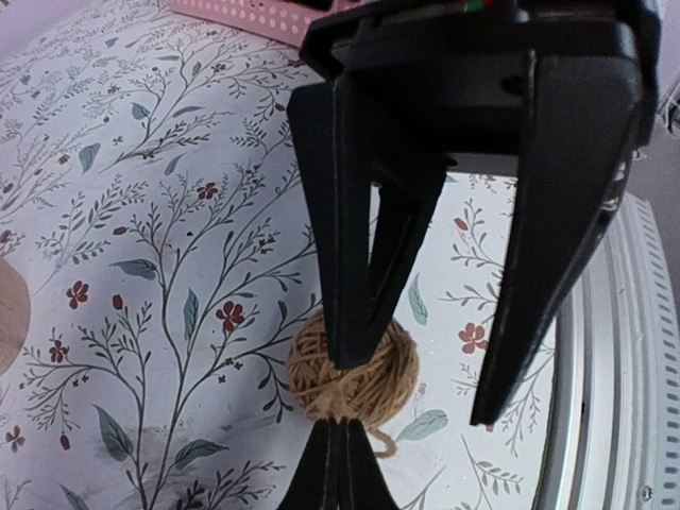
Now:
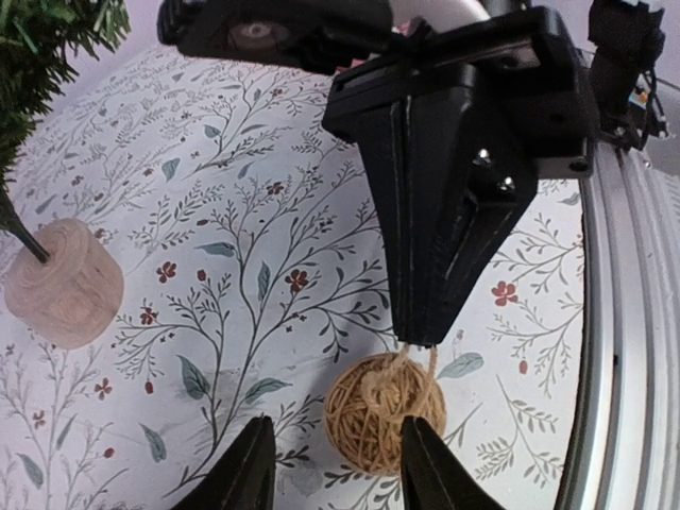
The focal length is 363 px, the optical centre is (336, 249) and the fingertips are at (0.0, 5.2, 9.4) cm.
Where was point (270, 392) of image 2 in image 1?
[203, 457]
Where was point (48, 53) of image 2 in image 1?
out of view
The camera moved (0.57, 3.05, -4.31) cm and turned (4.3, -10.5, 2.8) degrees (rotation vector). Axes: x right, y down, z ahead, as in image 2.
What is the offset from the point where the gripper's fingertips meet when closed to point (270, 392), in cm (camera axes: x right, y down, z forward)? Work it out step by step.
In image 1: (203, 457)
Lens distortion: too large to triangulate
Depth by eye ≈ 18.4 cm
Right of the camera ≈ -3.6 cm
Down from the camera ≈ 7.7 cm
Offset = (right, down, depth) − fingertips = (-3.6, 7.7, 18.4) − (0.0, 5.2, 9.4) = (-3.6, 2.5, 9.0) cm
Between the fingers? no
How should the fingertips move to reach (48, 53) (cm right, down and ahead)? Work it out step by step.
In image 1: out of view, so can't triangulate
Depth by eye ≈ 11.5 cm
Right of the camera ≈ -13.5 cm
Down from the camera ≈ -9.2 cm
Offset = (right, down, depth) − fingertips = (-13.5, -9.2, 11.5) − (0.0, 5.2, 9.4) = (-13.5, -14.4, 2.1) cm
Between the fingers? no
